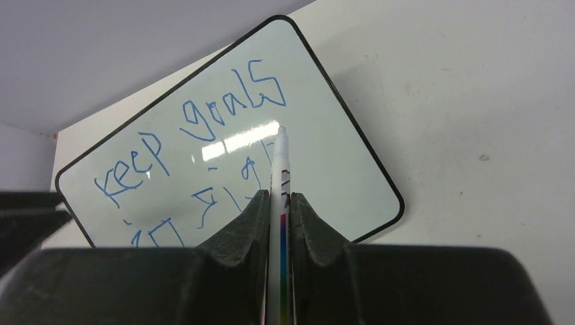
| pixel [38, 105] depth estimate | 719mm |
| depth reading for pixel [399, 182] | 401mm |
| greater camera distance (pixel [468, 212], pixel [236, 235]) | pixel [468, 212] |
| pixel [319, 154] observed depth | 371mm |
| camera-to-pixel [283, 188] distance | 138mm |
